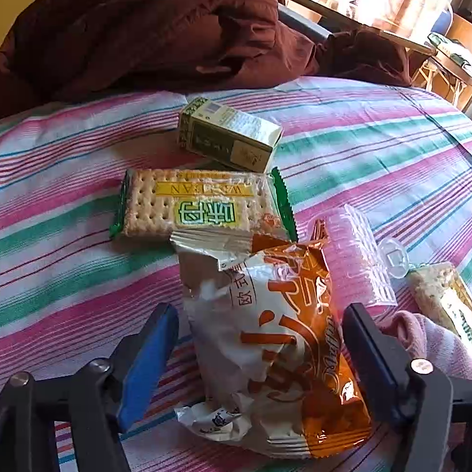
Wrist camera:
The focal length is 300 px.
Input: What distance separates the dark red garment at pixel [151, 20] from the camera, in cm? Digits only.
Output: 17.0
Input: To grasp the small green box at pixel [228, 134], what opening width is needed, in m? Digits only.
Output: 0.041
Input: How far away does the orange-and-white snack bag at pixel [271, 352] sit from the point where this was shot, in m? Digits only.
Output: 0.093
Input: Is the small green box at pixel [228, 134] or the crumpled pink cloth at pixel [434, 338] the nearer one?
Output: crumpled pink cloth
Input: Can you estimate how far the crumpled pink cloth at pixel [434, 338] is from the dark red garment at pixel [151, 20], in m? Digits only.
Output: 0.280
